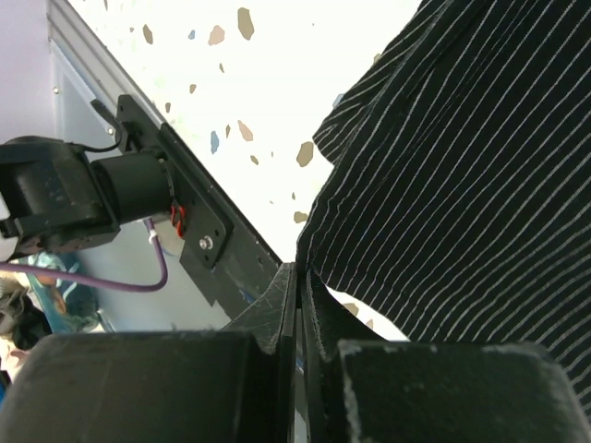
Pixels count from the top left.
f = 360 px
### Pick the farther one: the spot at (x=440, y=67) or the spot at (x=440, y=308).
The spot at (x=440, y=308)

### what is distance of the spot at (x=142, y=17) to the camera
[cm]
~32.5 cm

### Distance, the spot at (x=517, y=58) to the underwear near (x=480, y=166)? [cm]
~4.7 cm

